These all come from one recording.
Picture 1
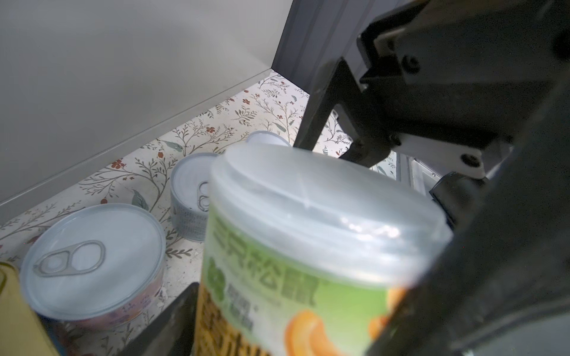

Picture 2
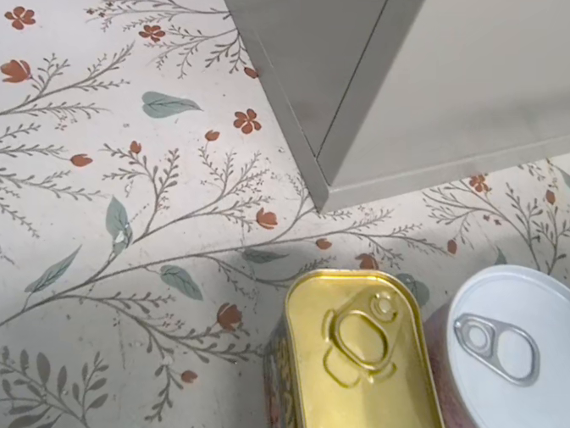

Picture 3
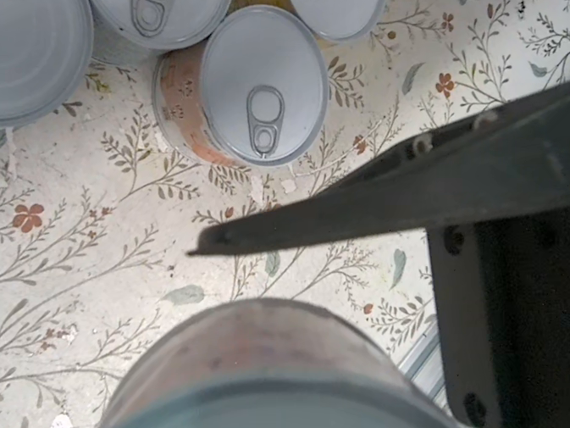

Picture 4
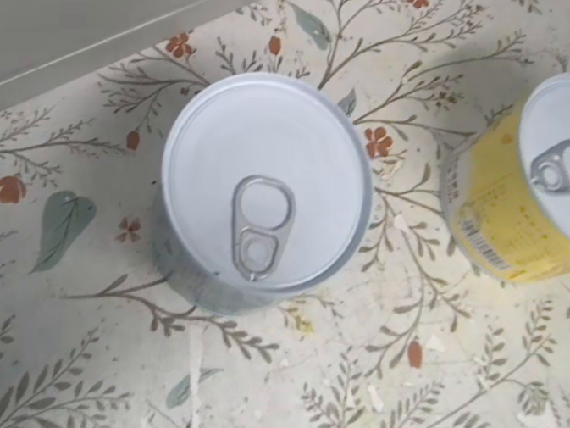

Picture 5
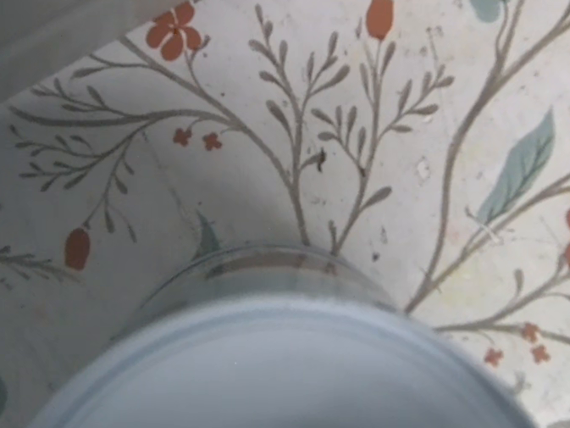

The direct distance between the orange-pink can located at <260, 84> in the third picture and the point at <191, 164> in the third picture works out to seven centimetres.
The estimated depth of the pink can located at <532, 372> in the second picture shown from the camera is twenty-two centimetres.
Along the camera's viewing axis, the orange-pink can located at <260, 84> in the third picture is twenty-eight centimetres out.
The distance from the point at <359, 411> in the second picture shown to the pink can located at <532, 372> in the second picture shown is seven centimetres.
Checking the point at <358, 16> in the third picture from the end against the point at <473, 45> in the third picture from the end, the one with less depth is the point at <358, 16> in the third picture from the end.
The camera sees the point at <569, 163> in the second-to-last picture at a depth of twenty-three centimetres.
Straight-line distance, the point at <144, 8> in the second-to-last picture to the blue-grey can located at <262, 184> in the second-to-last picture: ten centimetres.
